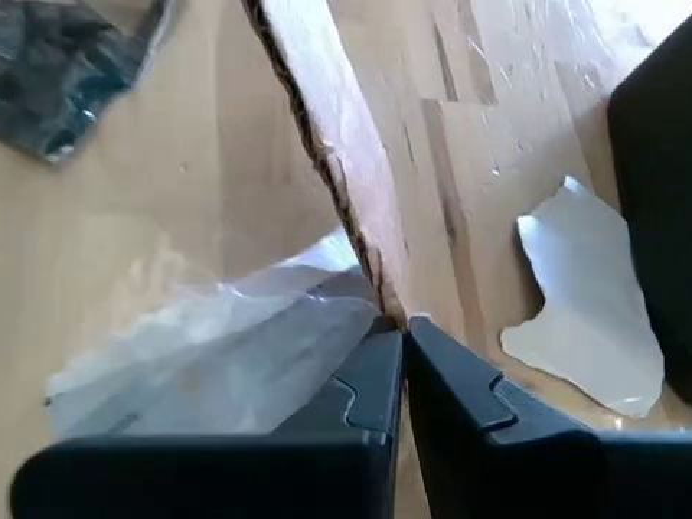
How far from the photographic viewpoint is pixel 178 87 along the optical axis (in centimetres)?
18.3

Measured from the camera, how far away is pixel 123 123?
172 mm

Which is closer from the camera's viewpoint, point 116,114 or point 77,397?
point 77,397

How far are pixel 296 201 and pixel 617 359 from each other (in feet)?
0.491

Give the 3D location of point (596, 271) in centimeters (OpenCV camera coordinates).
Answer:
(11.2, 0.5, 20.5)

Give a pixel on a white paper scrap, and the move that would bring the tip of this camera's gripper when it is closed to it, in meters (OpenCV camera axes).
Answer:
[593,309], offset (0.093, 0.003, 0.089)

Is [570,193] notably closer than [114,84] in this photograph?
No

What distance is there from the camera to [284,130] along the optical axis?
0.623 feet

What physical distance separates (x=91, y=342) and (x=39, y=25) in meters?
0.121

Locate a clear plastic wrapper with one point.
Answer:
[219, 353]

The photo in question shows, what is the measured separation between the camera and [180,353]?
0.495 feet

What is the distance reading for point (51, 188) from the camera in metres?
0.158

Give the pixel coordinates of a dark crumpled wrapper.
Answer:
(46, 65)

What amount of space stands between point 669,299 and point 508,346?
76 millimetres

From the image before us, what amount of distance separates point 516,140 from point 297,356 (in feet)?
0.490

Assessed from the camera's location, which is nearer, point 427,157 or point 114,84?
point 114,84

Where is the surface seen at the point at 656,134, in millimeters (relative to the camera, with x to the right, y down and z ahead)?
(144, -58, 210)

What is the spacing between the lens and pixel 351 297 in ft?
0.548

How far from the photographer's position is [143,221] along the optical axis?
16.2 centimetres

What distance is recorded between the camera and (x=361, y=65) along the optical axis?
0.697ft
